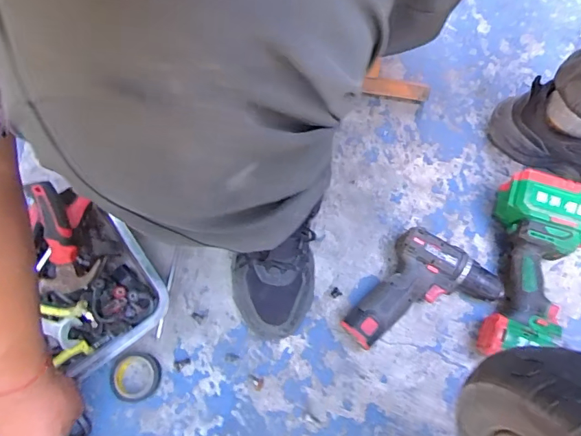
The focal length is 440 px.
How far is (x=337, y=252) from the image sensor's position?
66.0 cm

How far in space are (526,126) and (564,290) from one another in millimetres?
243

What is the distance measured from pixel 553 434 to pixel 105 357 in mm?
510

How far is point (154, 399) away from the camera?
589 millimetres

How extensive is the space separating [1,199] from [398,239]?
1.667 ft

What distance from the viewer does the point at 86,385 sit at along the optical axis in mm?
566

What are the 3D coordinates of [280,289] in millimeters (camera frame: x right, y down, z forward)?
(-13, 96, 585)

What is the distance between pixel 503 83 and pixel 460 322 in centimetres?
41.9

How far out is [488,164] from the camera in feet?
2.290

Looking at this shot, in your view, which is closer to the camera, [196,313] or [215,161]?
[215,161]

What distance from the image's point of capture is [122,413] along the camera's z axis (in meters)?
0.578

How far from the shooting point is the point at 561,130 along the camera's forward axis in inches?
24.29

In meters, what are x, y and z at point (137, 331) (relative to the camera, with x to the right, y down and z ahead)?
(-0.201, 0.148, 0.572)

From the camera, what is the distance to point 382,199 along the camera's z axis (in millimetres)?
686

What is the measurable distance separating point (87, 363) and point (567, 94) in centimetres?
70.9

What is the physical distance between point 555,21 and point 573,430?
0.797m

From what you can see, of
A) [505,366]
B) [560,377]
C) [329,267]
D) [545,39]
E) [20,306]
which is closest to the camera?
[560,377]

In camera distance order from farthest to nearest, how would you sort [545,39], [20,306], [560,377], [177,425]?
[545,39], [177,425], [20,306], [560,377]

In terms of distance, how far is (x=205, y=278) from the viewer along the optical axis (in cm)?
64.6

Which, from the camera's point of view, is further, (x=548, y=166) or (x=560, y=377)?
(x=548, y=166)

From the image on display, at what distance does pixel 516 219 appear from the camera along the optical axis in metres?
0.616

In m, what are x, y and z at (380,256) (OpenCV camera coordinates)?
(0.135, 0.057, 0.654)

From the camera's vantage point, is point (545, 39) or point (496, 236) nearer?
point (496, 236)
